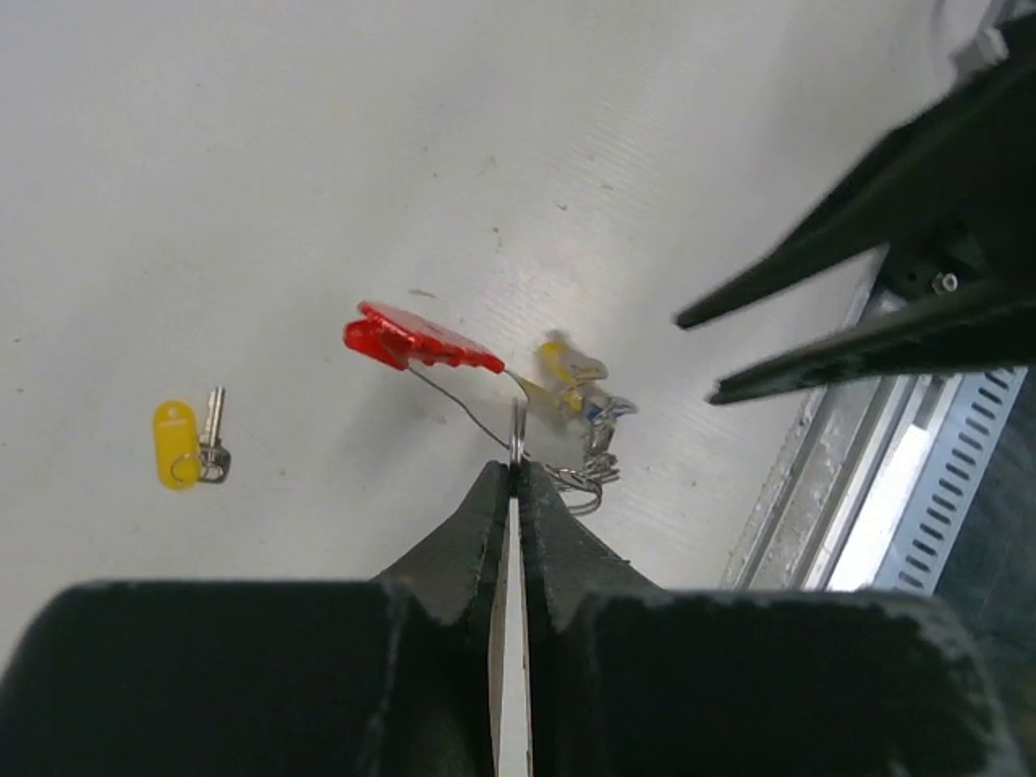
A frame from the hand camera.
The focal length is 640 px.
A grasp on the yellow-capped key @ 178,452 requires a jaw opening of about 22 mm.
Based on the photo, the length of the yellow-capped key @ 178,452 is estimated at 48 mm.
